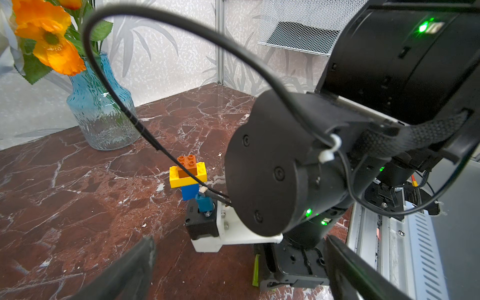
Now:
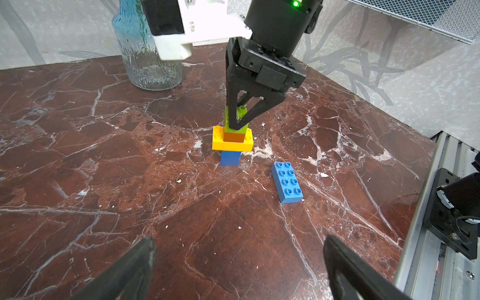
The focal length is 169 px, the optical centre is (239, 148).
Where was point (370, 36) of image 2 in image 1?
[294, 66]
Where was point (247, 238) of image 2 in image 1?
[213, 258]
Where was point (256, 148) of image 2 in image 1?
[215, 177]
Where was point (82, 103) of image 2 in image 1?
[41, 178]
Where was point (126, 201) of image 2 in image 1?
[92, 259]
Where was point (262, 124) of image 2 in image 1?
[219, 154]
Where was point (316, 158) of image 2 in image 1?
hidden
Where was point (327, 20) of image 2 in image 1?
[260, 60]
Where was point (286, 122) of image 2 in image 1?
hidden
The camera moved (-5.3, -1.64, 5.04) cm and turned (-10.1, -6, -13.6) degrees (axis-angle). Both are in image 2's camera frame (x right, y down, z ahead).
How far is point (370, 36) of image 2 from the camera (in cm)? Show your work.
Match in image 1: (294, 66)
Lens distortion: small, but non-square pixels can throw off triangulation
Depth ≈ 56.4 cm
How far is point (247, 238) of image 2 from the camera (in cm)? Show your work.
Match in image 1: (213, 258)
Lens distortion: small, but non-square pixels can throw off triangulation
Depth ≈ 23.1 cm
